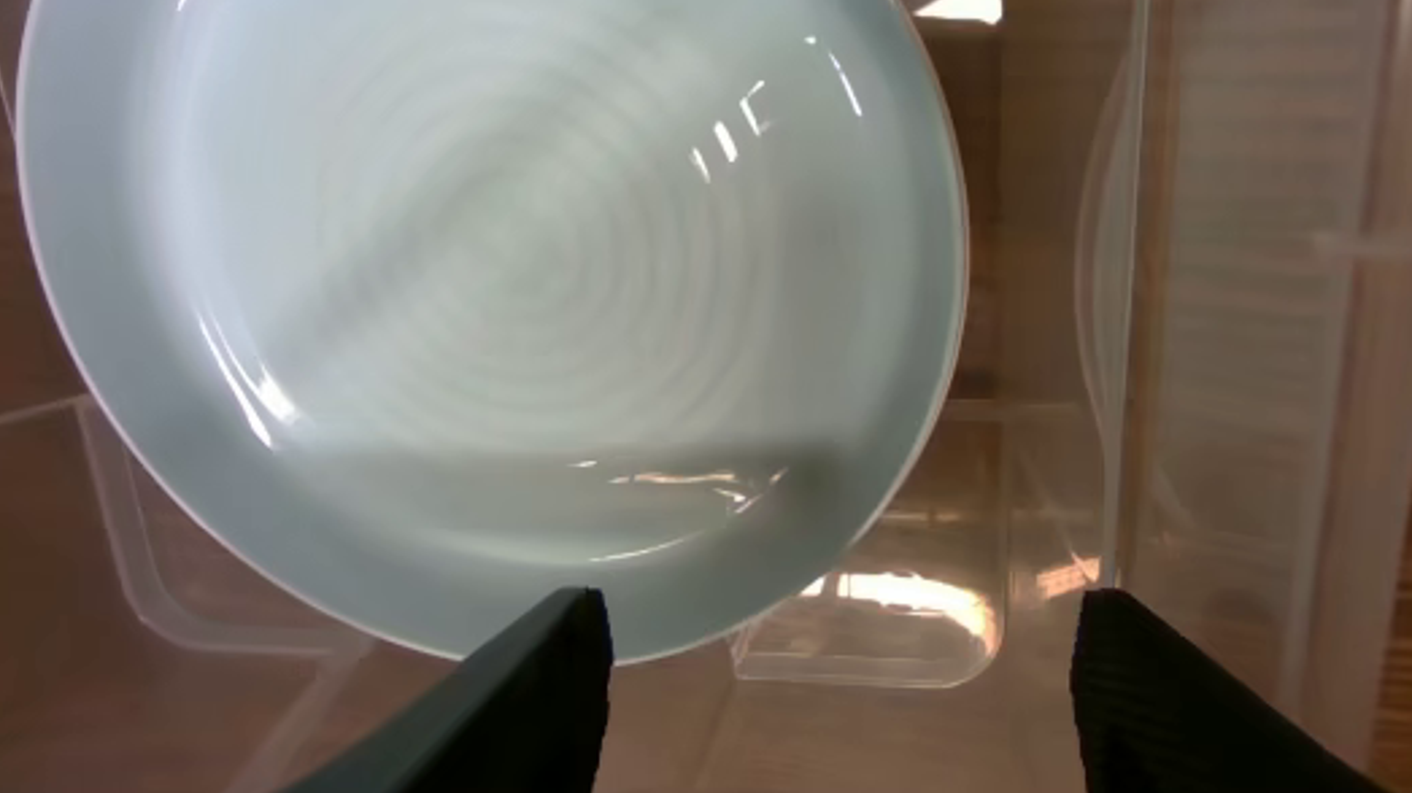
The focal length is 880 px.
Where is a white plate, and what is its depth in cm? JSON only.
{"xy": [495, 206], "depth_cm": 19.5}
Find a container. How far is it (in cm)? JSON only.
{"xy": [1197, 1], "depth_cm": 18.1}
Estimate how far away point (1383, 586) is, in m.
0.209
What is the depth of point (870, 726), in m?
0.236
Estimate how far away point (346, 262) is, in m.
0.203
